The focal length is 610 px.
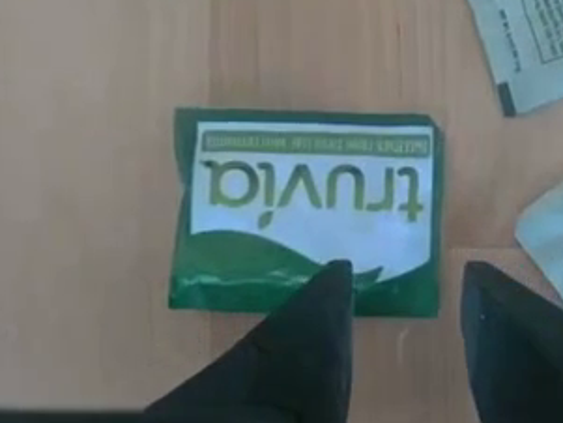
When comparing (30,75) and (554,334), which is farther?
(30,75)

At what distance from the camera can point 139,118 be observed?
12.4 centimetres

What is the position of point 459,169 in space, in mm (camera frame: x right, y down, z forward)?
(35, -8, 116)

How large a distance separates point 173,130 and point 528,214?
0.072m

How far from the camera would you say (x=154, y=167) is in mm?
124

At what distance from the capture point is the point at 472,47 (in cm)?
11.6

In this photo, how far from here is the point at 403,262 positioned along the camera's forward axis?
0.382 feet

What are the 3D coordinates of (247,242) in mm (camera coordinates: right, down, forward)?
(-6, 6, 119)

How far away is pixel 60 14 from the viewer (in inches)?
4.95

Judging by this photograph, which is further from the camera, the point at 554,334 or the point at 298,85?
the point at 298,85

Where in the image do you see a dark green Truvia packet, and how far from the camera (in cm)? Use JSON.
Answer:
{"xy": [309, 197], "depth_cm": 11.8}

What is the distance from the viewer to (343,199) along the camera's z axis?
0.118 m

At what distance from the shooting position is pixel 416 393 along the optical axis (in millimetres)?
117

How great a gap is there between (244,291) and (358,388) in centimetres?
2.9

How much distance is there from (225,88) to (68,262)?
4.6 cm

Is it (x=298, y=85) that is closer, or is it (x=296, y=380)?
(x=296, y=380)

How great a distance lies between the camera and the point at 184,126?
12.2 centimetres

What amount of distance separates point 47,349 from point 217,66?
6.5 cm
